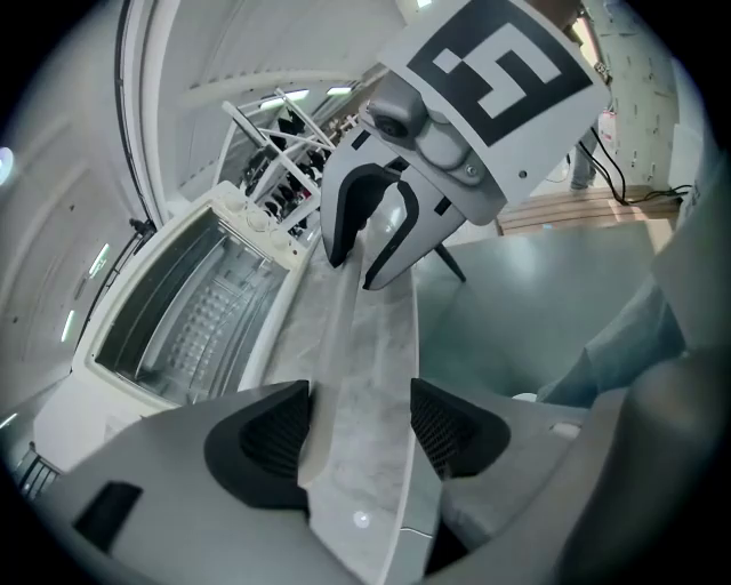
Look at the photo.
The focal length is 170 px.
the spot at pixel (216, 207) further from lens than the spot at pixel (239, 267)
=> no
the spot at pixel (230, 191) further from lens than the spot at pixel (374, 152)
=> yes
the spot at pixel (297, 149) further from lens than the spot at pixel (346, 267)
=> yes
